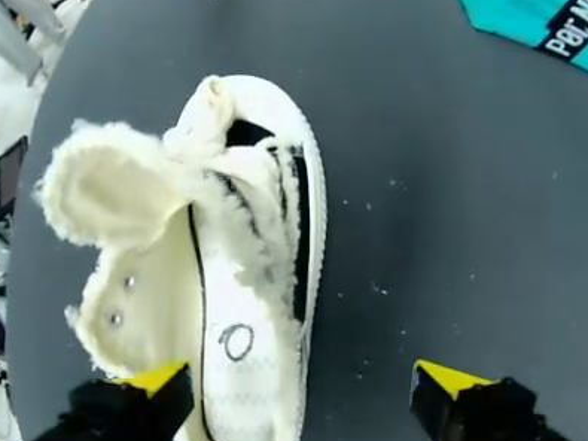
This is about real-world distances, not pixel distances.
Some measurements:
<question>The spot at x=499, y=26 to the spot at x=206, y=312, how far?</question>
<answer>14.7 inches</answer>
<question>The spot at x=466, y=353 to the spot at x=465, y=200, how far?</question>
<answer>4.4 inches</answer>
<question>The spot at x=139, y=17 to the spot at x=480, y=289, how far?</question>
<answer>16.9 inches</answer>
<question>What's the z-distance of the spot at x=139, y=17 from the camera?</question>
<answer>10.7 inches</answer>
